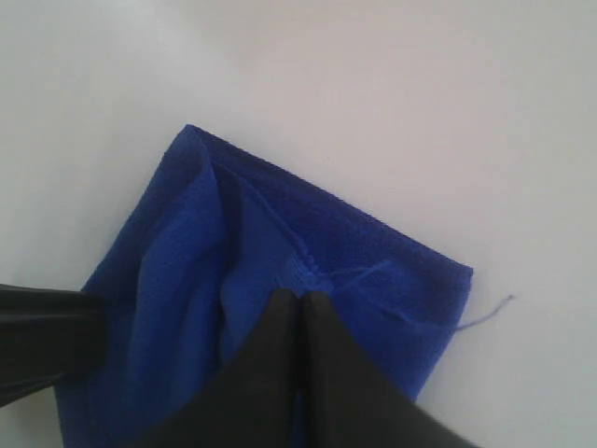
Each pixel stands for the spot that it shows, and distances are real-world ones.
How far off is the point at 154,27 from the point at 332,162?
0.152 meters

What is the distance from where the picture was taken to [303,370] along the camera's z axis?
9.8 centimetres

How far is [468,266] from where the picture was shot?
0.190 m

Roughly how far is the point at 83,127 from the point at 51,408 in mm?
160

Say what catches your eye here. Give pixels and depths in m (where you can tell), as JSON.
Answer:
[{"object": "towel", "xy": [187, 243], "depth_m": 0.210}, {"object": "loose blue thread", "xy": [492, 315]}]

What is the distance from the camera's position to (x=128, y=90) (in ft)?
0.919

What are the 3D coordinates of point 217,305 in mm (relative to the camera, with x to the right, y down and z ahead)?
(-37, 47, 211)

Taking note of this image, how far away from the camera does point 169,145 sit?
0.259 m

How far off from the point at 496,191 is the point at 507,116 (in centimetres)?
3.4

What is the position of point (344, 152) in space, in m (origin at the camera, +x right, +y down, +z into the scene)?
(0.023, -0.025, 0.221)

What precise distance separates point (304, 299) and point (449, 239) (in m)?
0.106

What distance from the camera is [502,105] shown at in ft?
0.660

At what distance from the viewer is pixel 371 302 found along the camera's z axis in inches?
7.40

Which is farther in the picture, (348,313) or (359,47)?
(359,47)

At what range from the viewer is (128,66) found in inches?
11.21

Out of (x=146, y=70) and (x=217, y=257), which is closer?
(x=217, y=257)

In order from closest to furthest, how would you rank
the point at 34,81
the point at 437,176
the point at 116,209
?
1. the point at 437,176
2. the point at 116,209
3. the point at 34,81

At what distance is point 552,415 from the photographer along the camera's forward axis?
0.554 ft
